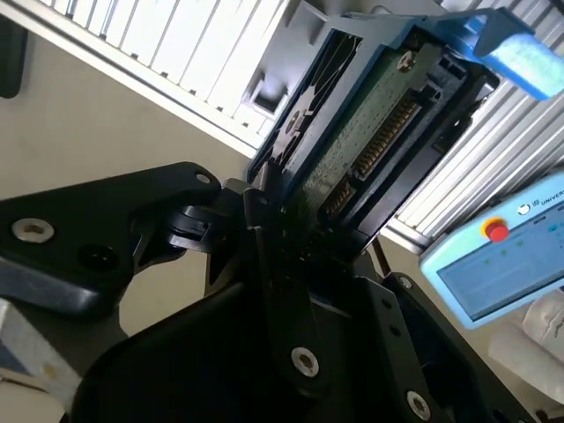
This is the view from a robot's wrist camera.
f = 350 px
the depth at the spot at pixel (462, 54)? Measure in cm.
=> 8.8 cm
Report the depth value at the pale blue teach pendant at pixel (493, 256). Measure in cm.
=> 55.4 cm
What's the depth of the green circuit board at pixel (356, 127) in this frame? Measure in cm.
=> 11.2 cm
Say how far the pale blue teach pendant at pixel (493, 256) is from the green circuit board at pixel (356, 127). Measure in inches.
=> 21.8 in
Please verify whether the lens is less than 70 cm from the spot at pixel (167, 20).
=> yes
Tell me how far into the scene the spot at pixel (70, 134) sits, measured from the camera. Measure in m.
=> 1.331 m
